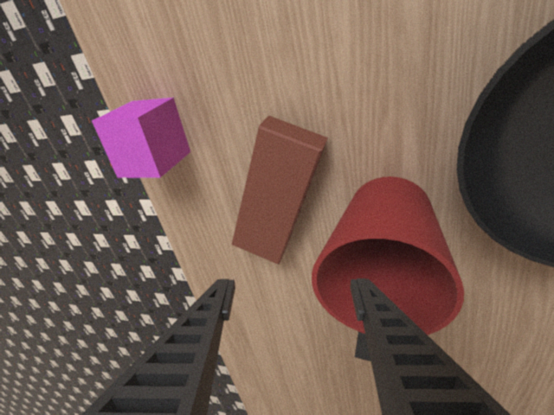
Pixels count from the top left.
[INFO] lateral gap from the fingertips to the block at column 143, row 137 (cm; use signs: + is right): -10
[INFO] the cup left/right of gripper: right
[INFO] tool tip to the cup along axis (cm): 10
